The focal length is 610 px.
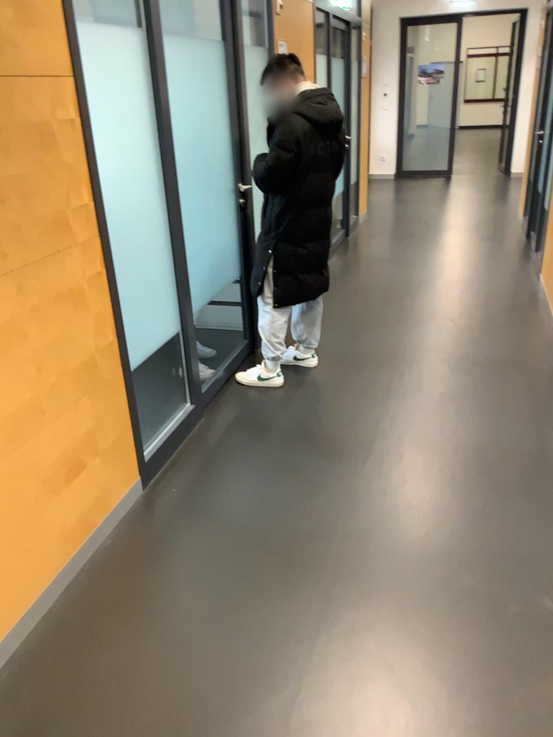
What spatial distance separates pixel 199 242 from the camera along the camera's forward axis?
3.76m

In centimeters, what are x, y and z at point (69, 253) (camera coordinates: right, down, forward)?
(-67, -35, 198)

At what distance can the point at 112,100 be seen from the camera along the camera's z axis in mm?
2201

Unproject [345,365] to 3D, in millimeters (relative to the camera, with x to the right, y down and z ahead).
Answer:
(415, 31, 3611)

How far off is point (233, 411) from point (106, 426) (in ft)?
3.17

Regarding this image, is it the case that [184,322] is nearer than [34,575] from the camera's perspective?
No

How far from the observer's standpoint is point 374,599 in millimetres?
1948

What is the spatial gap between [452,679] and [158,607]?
2.98ft

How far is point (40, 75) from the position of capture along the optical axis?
5.83 ft

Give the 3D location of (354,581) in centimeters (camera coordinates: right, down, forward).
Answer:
(26, 73, 202)

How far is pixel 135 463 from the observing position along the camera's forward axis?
2518mm

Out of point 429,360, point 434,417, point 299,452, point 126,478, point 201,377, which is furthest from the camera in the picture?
point 429,360

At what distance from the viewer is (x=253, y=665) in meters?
1.74

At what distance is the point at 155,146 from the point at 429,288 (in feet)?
9.38

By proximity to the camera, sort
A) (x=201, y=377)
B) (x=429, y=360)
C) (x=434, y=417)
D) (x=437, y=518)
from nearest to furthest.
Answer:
(x=437, y=518)
(x=434, y=417)
(x=201, y=377)
(x=429, y=360)

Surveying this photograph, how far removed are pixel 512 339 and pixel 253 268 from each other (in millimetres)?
1701

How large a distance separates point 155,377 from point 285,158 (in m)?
1.43

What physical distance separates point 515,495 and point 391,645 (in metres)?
0.91

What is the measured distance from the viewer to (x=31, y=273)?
1.80 meters

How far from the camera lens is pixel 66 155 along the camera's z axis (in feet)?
6.31

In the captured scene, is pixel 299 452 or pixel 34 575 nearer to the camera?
pixel 34 575

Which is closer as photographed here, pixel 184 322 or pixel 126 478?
pixel 126 478

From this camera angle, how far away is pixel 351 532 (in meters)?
2.25
